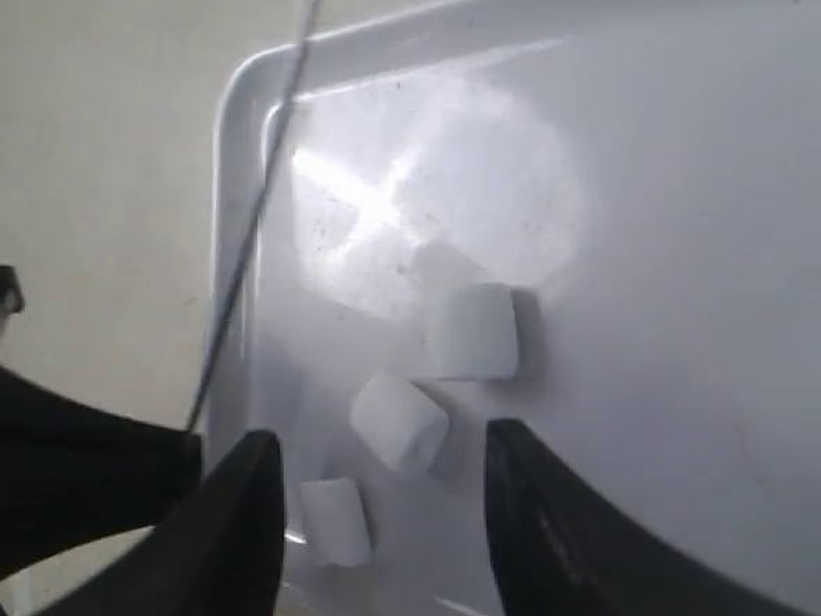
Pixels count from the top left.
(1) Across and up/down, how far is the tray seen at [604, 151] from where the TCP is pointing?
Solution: The move is 5.8 centimeters right and 4.6 centimeters up.
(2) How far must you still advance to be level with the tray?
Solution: About 7.6 centimeters along the axis.
